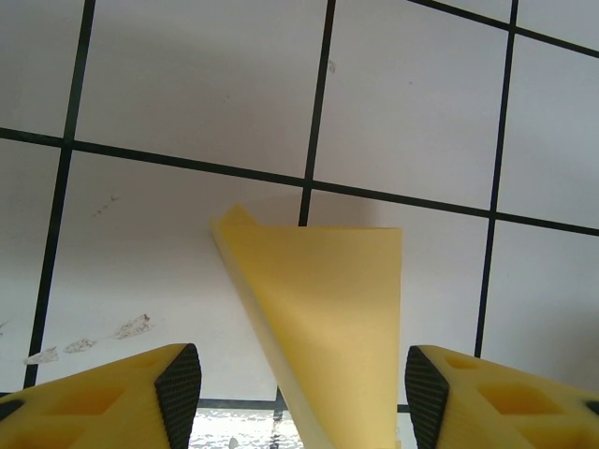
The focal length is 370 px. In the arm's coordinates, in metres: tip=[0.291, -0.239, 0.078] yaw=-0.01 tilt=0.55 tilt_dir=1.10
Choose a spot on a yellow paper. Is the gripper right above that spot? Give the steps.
Yellow paper: at (319, 287)
Going straight down, the gripper lands at: (265, 315)
Error right in the image: about 0.022 m
Error up in the image: about 0.011 m
Image right, in the arm's axes = (cos(yaw), sin(yaw)) = (cos(-0.01), sin(-0.01)) = (1.000, -0.010)
Image up, in the arm's axes = (-sin(yaw), cos(yaw)) = (0.010, 1.000)
Move = error right * image right + error up * image up = 0.022 * (1.000, -0.010) + 0.011 * (0.010, 1.000) = (0.022, 0.011) m
Target = tip + move = (0.291, -0.239) + (0.022, 0.011) = (0.313, -0.228) m
Distance to move = sqrt(0.022^2 + 0.011^2) = 0.025 m
Lined up (within 0.02 m)? 0.025 >= 0.02, so no
